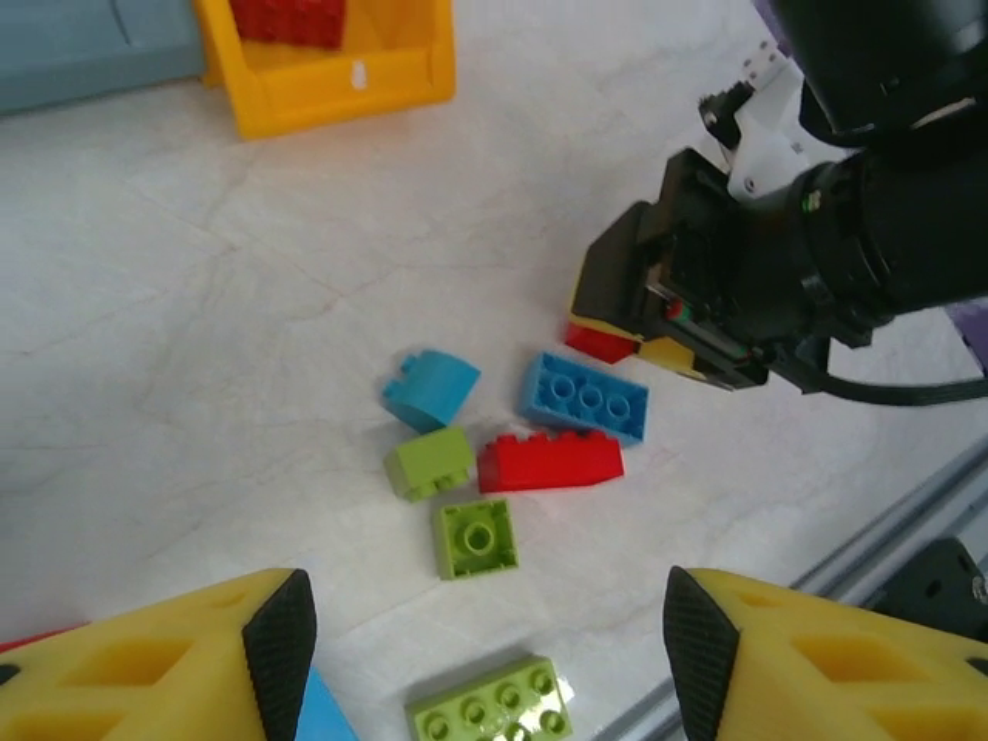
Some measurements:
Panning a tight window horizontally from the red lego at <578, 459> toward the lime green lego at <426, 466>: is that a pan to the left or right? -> left
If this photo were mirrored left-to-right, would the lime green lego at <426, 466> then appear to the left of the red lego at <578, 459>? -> no
